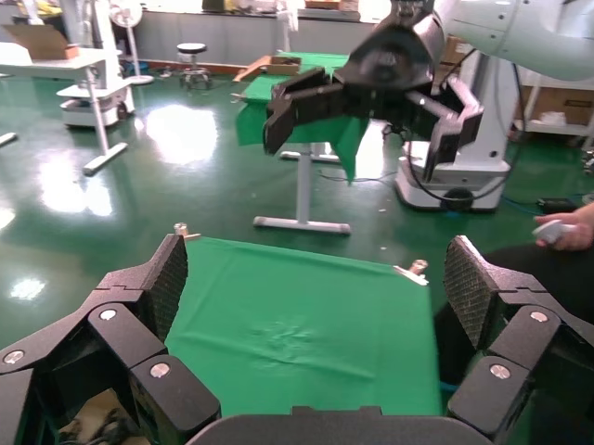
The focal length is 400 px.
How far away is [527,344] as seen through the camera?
0.311 ft

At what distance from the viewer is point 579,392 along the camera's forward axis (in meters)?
0.101

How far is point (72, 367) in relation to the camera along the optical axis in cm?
9.6

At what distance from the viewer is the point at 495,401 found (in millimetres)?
79

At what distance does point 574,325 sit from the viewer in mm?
105

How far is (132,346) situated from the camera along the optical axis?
0.093 metres

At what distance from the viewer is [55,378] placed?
93 mm
